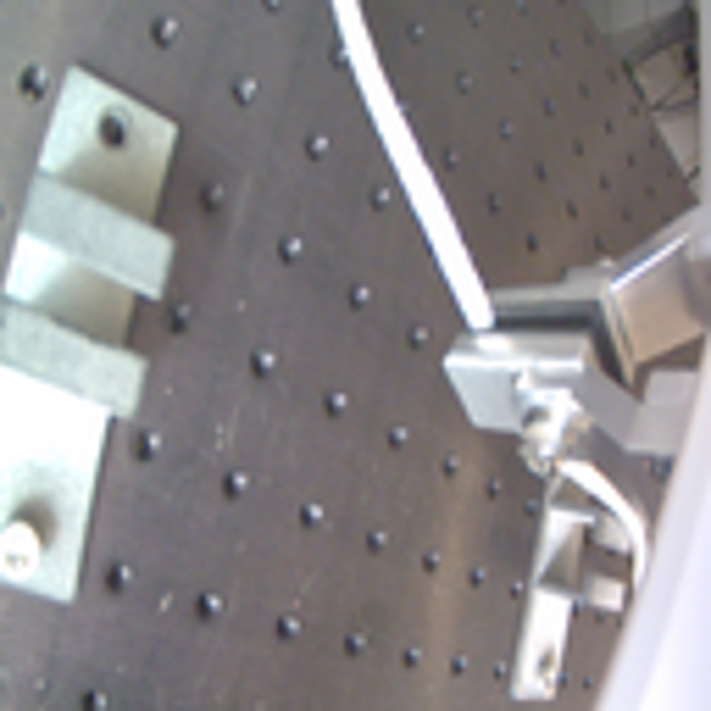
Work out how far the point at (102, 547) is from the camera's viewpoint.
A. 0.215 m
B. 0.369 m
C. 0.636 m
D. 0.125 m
D. 0.125 m
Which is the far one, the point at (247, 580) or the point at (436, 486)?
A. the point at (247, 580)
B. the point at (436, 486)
B. the point at (436, 486)
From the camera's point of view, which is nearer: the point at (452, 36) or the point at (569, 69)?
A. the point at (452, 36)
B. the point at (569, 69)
A. the point at (452, 36)
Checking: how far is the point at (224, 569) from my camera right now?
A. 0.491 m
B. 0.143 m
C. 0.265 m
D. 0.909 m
B. 0.143 m
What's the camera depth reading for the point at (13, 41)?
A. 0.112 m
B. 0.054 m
A. 0.112 m
